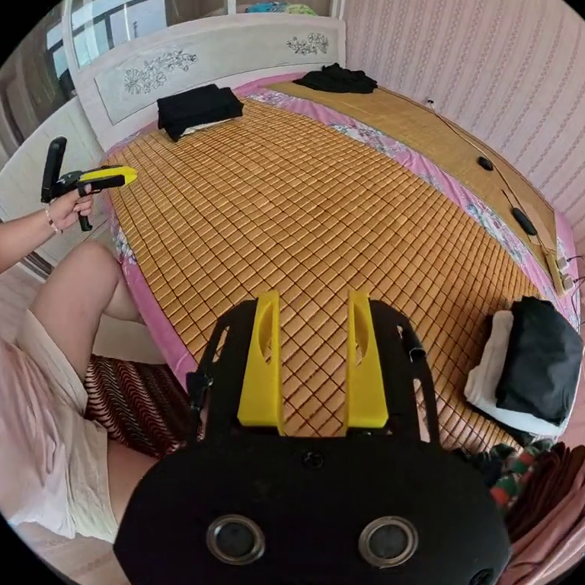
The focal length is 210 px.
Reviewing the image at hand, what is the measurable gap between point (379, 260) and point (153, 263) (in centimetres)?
53.7

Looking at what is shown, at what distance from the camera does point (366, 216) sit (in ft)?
1.681

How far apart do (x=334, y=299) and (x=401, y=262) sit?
0.195m

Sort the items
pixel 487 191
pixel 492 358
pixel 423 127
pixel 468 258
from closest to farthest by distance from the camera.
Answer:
pixel 492 358
pixel 468 258
pixel 487 191
pixel 423 127

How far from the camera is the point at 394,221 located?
51.0 centimetres

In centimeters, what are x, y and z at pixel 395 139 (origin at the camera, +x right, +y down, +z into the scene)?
(44.5, -68.7, 73.4)

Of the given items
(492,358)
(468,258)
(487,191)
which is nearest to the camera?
(492,358)

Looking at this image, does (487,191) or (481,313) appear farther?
(487,191)

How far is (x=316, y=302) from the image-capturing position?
41.3 centimetres

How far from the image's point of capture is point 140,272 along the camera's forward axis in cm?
45.5

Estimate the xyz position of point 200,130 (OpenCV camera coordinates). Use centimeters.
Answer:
(-42.6, -71.1, 74.8)

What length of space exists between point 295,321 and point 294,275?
0.098m

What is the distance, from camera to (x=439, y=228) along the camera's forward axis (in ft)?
1.650

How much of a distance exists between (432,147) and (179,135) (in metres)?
1.150

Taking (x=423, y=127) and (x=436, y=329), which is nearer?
(x=436, y=329)

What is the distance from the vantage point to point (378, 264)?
449 mm

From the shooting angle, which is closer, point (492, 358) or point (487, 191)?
point (492, 358)

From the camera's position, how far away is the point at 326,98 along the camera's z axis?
94.3 cm

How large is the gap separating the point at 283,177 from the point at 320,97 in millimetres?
900

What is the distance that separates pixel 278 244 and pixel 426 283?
35.2 centimetres

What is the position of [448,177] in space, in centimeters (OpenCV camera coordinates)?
(60.7, -46.1, 62.9)

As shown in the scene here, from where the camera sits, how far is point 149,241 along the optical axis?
19.35 inches

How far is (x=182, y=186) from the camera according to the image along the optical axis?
580 millimetres
